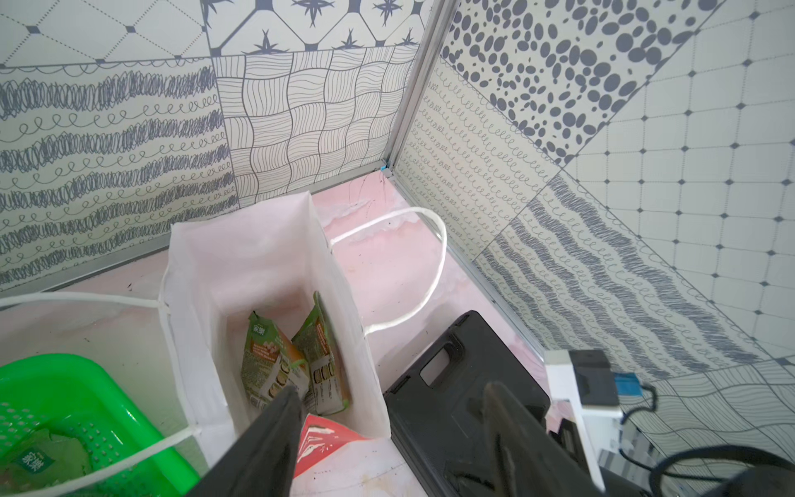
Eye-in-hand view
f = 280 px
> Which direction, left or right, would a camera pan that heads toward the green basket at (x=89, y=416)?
left
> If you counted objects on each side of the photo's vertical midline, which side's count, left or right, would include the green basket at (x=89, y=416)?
left
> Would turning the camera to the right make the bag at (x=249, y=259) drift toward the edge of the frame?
yes
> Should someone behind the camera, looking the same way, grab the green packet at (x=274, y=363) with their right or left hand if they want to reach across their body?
right
